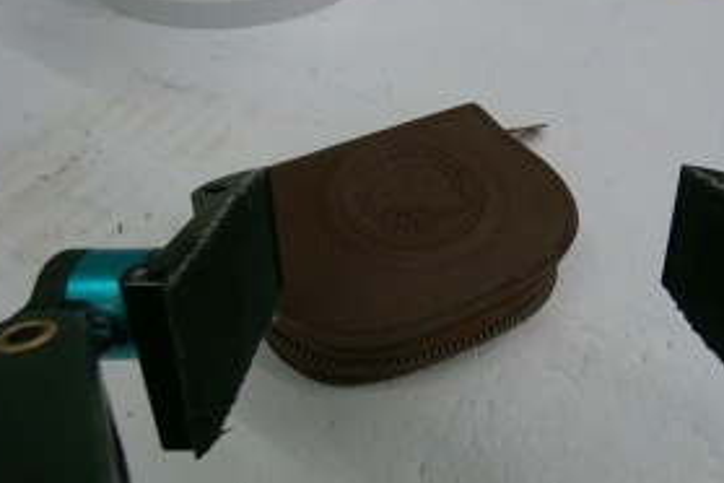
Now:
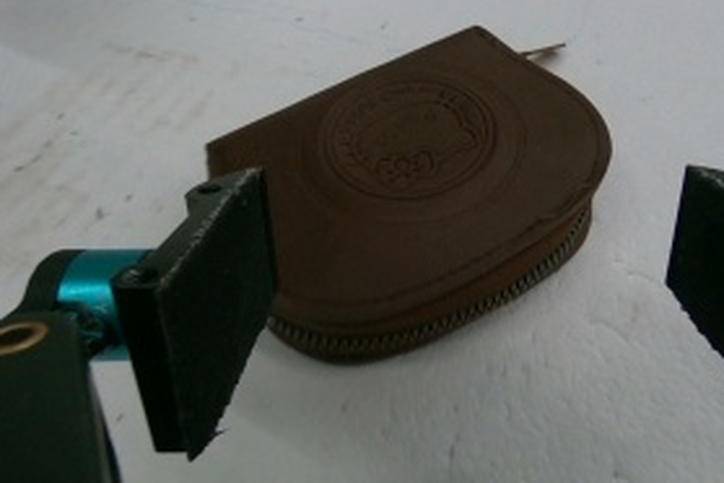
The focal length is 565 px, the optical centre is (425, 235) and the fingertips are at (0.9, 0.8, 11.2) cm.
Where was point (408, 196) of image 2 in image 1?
[406, 246]
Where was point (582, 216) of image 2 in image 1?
[549, 278]
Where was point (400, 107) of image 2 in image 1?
[405, 168]
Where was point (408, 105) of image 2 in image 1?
[411, 166]
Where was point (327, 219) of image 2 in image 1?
[335, 258]
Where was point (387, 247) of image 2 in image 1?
[385, 288]
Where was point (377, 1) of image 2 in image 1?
[385, 64]
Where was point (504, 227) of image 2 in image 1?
[485, 281]
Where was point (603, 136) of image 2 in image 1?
[572, 212]
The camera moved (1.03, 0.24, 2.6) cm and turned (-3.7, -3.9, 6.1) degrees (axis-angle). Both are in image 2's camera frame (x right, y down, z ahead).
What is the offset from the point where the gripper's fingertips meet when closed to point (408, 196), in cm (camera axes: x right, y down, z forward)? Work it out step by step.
Same point in image 1: (406, 246)
Lens distortion: small
Corrected for the turn = (406, 246) rotated by (3.7, 3.9, -6.1) degrees = (444, 209)
Parallax in x = 444 - 408 = 36 px
Pixels from centre = 444 - 425 = 19 px
Depth = (focal length * move right - pixels from centre * move ahead) / parallax = (565 * 1.03 - 19 * 2.6) / 36 = (581.95 - 49.4) / 36 = 532.55 / 36 = 14.8 cm
Right of the camera = (x - centre x) * depth / focal length = (408 - 425) * 14.8 / 565 = -0.4 cm
Down from the camera = (y - centre y) * depth / focal length = (196 - 235) * 14.8 / 565 = -1.0 cm
Offset = (right, down, depth) - fingertips = (-0.4, -1.0, 14.8) - (0.9, 0.8, 11.2) = (-1.3, -1.8, 3.6) cm
Between the fingers? no
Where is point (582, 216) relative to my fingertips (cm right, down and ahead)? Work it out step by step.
Same point in image 1: (549, 278)
Lens distortion: small
Corrected for the turn = (549, 278) rotated by (3.7, 3.9, -6.1) degrees = (592, 226)
Parallax in x = 592 - 582 = 10 px
Pixels from centre = 592 - 425 = 167 px
Depth = (focal length * move right - pixels from centre * move ahead) / parallax = (565 * 1.03 - 167 * 2.6) / 10 = (581.95 - 434.2) / 10 = 147.75 / 10 = 14.8 cm
Right of the camera = (x - centre x) * depth / focal length = (582 - 425) * 14.8 / 565 = 4.1 cm
Down from the camera = (y - centre y) * depth / focal length = (216 - 235) * 14.8 / 565 = -0.5 cm
Offset = (right, down, depth) - fingertips = (4.1, -0.5, 14.8) - (0.9, 0.8, 11.2) = (3.2, -1.3, 3.6) cm
Between the fingers? no
